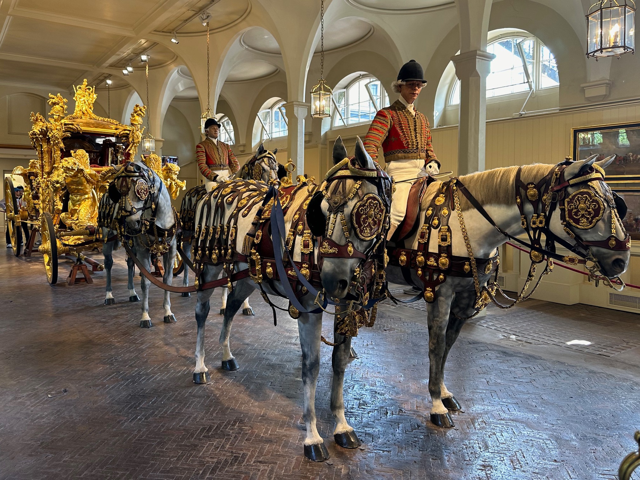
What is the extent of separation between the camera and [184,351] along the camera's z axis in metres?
5.12

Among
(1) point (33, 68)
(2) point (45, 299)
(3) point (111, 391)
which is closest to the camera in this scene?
(3) point (111, 391)

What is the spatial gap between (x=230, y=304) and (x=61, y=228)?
5903 millimetres

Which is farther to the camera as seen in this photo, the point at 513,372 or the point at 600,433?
the point at 513,372

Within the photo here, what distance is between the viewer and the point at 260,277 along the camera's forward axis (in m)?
3.24

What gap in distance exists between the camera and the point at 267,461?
2.96 m

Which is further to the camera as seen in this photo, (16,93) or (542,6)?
(16,93)

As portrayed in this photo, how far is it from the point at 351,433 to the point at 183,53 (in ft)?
44.2

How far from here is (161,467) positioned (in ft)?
9.45

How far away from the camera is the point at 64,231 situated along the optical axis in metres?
8.02

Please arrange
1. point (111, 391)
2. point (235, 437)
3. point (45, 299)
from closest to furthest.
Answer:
point (235, 437), point (111, 391), point (45, 299)

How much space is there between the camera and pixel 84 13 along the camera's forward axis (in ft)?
40.3

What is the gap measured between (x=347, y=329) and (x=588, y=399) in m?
2.44

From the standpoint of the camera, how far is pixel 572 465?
2955mm

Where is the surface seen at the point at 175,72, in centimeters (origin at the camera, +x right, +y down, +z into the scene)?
(-555, -641, 1769)

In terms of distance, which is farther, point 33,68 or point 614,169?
point 33,68

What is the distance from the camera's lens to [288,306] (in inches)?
276

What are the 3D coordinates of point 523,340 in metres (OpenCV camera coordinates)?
(2.49, 1.24, 5.66)

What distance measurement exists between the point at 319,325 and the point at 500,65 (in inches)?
402

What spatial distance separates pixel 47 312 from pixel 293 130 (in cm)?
608

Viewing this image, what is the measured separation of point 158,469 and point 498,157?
948cm

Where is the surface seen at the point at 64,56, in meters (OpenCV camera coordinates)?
(-9.22, -6.60, 16.62)

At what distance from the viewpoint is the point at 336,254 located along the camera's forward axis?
2.47 m
